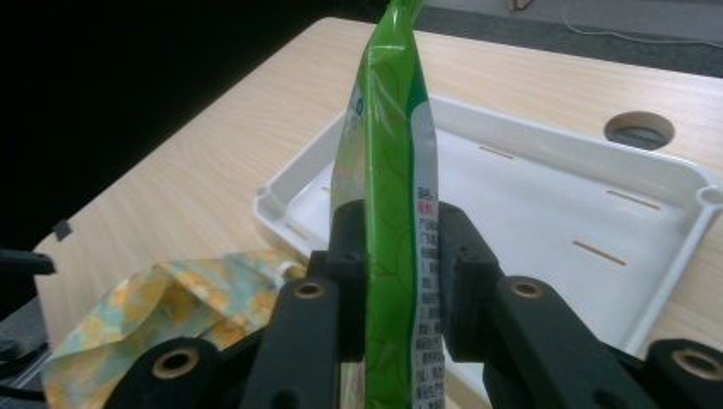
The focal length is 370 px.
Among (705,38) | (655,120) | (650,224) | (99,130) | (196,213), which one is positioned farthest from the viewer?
(705,38)

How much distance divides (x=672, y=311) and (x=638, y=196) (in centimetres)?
9.0

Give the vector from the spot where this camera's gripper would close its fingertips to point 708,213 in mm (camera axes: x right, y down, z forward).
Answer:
(204, -1, 113)

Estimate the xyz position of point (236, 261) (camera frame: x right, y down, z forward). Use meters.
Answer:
(-0.113, 0.052, 0.336)

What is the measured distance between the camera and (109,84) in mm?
647

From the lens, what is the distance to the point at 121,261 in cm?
44.1

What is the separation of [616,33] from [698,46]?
0.244 m

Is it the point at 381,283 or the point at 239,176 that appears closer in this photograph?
the point at 381,283

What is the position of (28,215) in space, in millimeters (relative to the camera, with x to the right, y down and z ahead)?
(-580, 20, 642)

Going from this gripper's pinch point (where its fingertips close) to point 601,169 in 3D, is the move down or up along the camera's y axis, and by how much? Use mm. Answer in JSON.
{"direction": "up", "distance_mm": 35}

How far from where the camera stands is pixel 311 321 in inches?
2.42

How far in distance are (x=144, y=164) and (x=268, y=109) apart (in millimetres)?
209

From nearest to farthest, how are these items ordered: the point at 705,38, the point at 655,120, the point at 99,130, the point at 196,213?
the point at 655,120 → the point at 196,213 → the point at 99,130 → the point at 705,38

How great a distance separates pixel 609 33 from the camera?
131.8cm

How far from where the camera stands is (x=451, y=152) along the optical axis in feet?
1.225

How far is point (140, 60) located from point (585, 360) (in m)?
0.803

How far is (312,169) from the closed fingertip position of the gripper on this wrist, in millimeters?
305

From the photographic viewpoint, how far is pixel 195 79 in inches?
29.54

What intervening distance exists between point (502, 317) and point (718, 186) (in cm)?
26.3

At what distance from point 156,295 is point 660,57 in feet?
5.001

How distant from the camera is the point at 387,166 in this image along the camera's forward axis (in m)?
0.080

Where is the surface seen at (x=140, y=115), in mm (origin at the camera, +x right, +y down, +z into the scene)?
(-420, -170, 703)

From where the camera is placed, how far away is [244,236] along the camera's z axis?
40.0cm

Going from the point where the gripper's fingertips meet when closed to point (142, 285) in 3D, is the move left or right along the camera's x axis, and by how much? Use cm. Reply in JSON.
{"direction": "left", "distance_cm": 17.5}

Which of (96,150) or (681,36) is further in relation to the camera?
(681,36)

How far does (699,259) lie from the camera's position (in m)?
0.248

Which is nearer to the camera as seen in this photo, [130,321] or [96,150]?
[130,321]
